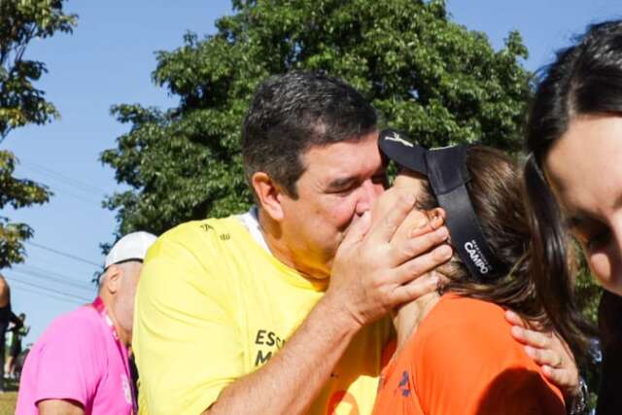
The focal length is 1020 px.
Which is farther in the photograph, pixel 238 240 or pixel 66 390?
pixel 66 390

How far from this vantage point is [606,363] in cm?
247

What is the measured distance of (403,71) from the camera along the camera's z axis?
24125mm

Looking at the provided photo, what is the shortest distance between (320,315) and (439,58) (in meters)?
21.9

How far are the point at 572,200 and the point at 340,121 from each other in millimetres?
1968

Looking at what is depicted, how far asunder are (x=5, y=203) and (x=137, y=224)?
12.6 ft

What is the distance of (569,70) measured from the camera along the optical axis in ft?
6.41

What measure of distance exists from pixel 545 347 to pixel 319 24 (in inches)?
880

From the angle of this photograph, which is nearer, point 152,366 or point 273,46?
point 152,366

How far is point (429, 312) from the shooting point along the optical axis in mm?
2961

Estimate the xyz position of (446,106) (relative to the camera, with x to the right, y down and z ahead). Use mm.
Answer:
(3222, -2402, 24312)

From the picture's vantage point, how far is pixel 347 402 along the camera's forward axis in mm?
3424

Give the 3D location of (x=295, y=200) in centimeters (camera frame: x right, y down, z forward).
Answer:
(-5, -2, 371)

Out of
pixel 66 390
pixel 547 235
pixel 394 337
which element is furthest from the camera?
pixel 66 390

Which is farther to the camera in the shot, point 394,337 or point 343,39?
point 343,39

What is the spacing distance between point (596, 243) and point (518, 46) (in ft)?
85.2

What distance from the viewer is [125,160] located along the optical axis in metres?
27.2

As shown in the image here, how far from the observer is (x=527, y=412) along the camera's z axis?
8.01 ft

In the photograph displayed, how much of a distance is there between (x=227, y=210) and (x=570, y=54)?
19835 millimetres

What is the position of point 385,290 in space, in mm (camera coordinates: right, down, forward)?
(227, 252, 3123)

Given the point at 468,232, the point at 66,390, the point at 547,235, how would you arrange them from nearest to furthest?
the point at 547,235 → the point at 468,232 → the point at 66,390

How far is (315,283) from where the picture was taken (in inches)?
146

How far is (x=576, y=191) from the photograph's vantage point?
5.75 feet
